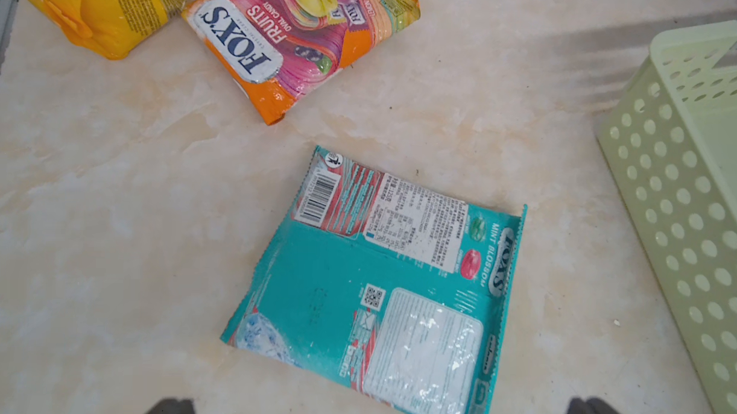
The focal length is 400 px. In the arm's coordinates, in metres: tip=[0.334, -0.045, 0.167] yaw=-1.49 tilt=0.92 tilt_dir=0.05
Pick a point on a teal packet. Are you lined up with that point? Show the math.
Teal packet: pixel (376, 301)
Spot straight below the gripper: (361, 398)
Gap right in the picture ~ 0.009 m
Gap up in the picture ~ 0.049 m
Picture right, in the arm's axes = (cos(yaw), sin(yaw)) = (cos(-1.49), sin(-1.49)) = (0.081, -0.997)
Picture up, in the arm's axes = (-sin(yaw), cos(yaw)) = (0.997, 0.081)
Move = gap right * picture right + gap up * picture up = 0.009 * (0.081, -0.997) + 0.049 * (0.997, 0.081) = (0.050, -0.005) m
Target = tip + move = (0.334, -0.045) + (0.050, -0.005) = (0.384, -0.050) m
Length of the move = sqrt(0.050**2 + (-0.005)**2) = 0.050 m
Lined up (within 0.02 m)? 0.050 >= 0.02, so no
